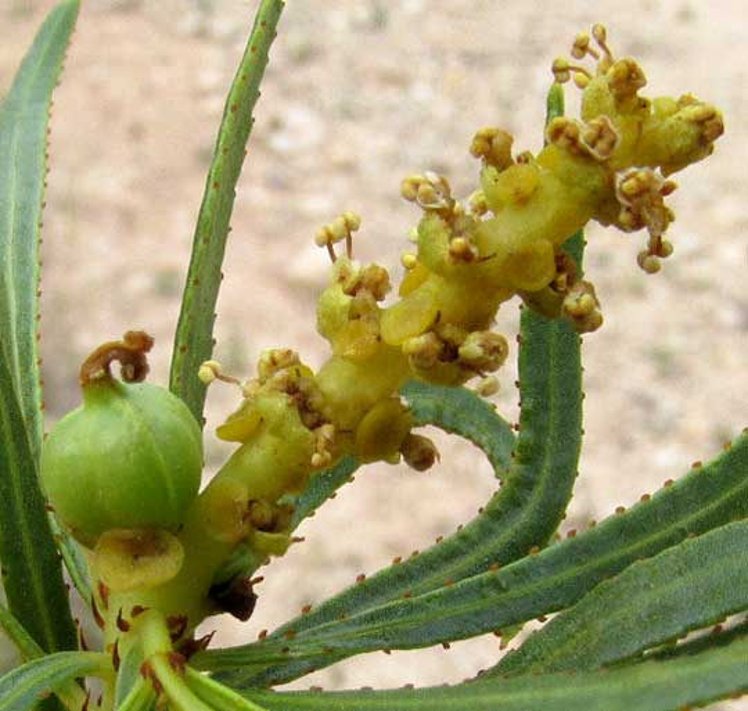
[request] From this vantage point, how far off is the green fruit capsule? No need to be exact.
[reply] 3 inches or so.
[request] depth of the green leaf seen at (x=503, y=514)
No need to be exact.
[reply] About 4 inches from the camera.
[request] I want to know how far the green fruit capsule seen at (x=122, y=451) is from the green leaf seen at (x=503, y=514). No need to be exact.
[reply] Around 1 inch, point to point.
